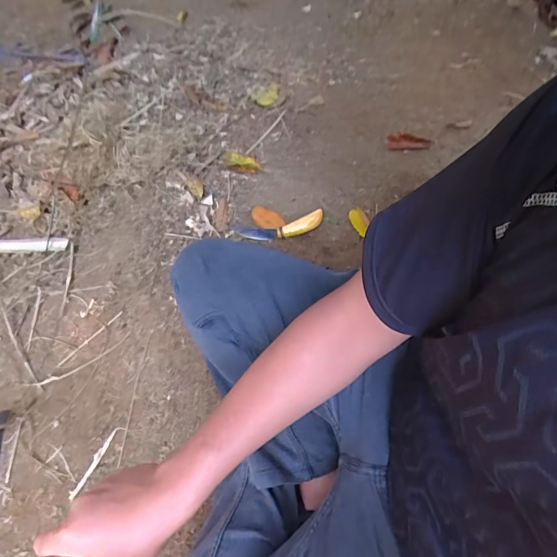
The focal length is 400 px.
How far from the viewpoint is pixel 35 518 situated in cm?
66.6

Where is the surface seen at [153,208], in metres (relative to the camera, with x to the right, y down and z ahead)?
(-0.298, -0.168, 0.942)

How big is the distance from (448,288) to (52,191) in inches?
34.97

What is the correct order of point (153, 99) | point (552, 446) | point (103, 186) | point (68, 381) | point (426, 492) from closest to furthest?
point (552, 446)
point (426, 492)
point (68, 381)
point (103, 186)
point (153, 99)

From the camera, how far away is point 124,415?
74.4 centimetres

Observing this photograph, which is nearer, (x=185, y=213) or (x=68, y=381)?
(x=68, y=381)

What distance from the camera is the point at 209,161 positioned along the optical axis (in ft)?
3.419

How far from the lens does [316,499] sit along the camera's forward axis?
58.8cm

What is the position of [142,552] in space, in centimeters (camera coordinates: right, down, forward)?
(-11.6, 23.3, 33.7)

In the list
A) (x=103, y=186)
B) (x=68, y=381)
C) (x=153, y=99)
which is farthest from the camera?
(x=153, y=99)

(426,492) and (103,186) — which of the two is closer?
(426,492)

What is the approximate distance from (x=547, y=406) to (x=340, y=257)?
0.711 m

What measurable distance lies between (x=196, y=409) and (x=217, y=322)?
0.272 meters

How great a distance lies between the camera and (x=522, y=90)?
3.947 feet

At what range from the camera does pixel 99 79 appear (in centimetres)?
115.1

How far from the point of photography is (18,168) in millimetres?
979

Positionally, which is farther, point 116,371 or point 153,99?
point 153,99

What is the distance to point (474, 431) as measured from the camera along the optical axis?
247 mm

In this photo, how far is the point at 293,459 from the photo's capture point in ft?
1.919

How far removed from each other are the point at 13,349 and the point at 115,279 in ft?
0.772

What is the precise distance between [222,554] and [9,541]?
1.363 feet

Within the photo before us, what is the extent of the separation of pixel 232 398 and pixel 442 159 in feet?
2.940

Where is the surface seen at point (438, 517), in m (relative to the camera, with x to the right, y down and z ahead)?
(0.130, 0.193, 0.321)
